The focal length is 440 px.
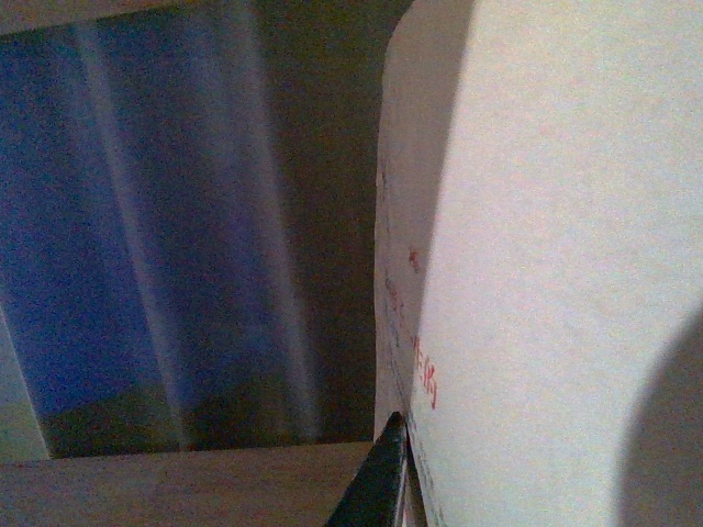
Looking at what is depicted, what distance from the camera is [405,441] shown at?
9.3 centimetres

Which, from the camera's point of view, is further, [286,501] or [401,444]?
[401,444]

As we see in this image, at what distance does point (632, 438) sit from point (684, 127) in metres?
0.033

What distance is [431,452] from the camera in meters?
0.086

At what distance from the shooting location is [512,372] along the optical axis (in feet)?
0.206

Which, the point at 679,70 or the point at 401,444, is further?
the point at 401,444

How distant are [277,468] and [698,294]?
5.6cm

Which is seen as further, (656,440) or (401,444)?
(401,444)

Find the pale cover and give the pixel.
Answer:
(548, 220)

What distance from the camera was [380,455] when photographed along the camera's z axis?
8.5 cm

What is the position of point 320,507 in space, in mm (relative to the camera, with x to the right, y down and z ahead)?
(-4, 31, 57)

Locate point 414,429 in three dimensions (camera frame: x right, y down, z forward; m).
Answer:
(0.014, 0.034, 0.094)

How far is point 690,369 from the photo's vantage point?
0.044 meters

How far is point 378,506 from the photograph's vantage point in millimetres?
73

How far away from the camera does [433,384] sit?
8.6cm

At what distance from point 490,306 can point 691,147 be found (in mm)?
32

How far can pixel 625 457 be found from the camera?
0.159 ft

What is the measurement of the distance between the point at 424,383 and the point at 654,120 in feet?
0.203
